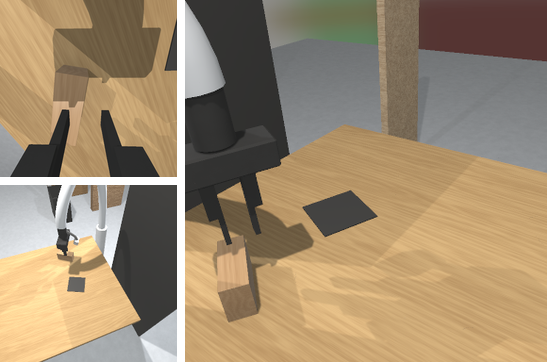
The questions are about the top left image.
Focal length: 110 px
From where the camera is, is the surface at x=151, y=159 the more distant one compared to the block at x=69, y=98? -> yes
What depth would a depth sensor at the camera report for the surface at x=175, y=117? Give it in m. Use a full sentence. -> The distance from the camera to the surface at x=175, y=117 is 0.216 m.
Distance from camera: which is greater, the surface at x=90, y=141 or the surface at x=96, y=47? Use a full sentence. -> Depth comparison of the surface at x=90, y=141 and the surface at x=96, y=47: the farther is the surface at x=90, y=141.
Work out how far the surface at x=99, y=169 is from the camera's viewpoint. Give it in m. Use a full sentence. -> The distance from the camera to the surface at x=99, y=169 is 0.262 m.
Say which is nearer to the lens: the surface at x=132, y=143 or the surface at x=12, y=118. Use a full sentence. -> Of the two, the surface at x=132, y=143 and the surface at x=12, y=118, the one nearest the camera is the surface at x=12, y=118.
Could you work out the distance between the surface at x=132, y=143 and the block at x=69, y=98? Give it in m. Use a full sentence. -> Measured in 3D, the distance from the surface at x=132, y=143 to the block at x=69, y=98 is 0.186 m.
